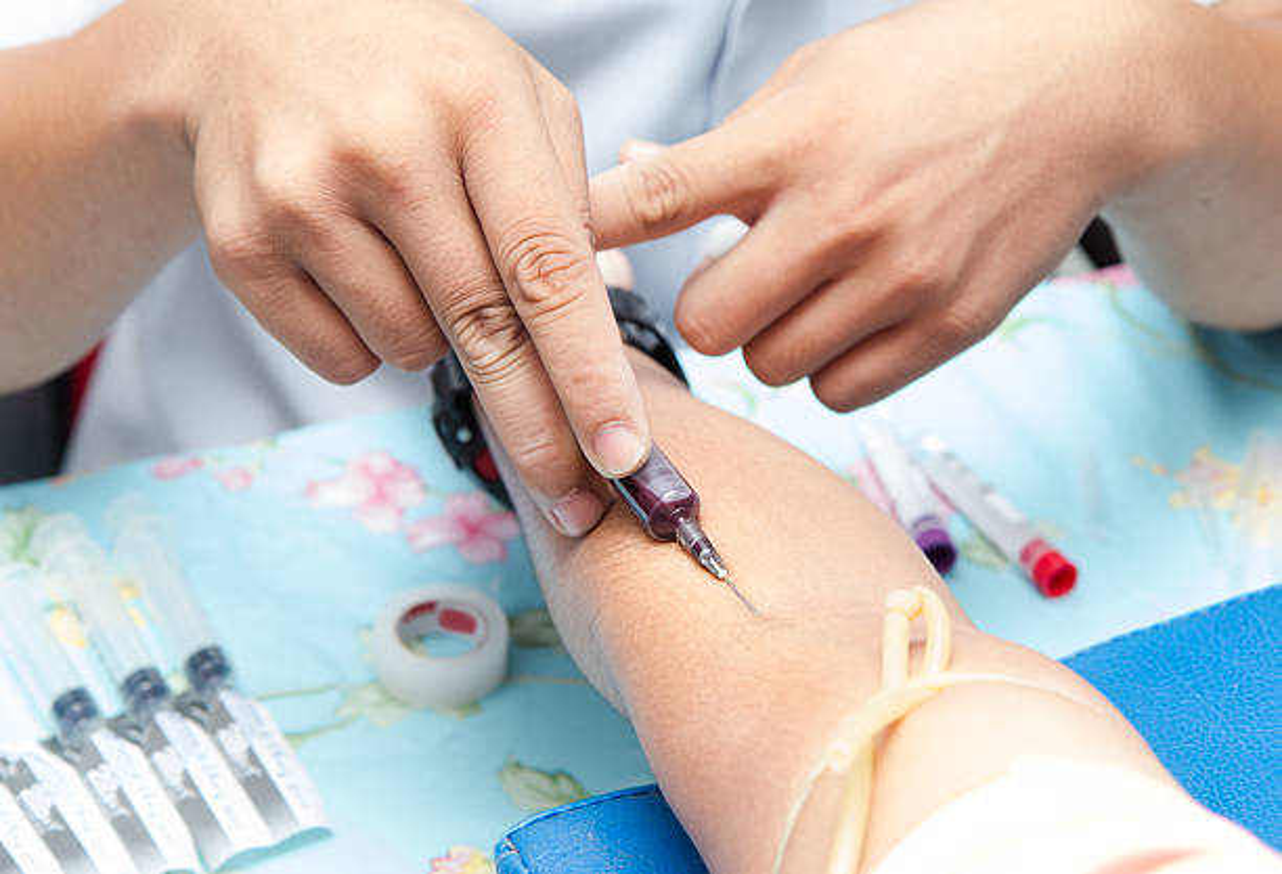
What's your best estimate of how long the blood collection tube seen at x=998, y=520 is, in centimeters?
close to 7.6 centimeters
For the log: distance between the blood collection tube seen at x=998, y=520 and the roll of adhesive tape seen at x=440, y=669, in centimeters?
About 21.3 centimeters apart.
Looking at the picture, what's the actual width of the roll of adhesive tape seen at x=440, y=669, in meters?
It measures about 0.044 meters.
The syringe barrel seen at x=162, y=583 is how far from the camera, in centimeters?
Approximately 63.3 centimeters.
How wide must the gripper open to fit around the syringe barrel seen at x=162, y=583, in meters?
Best guess: 0.015 meters.
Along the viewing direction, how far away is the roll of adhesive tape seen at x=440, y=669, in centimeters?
59.2 centimeters.
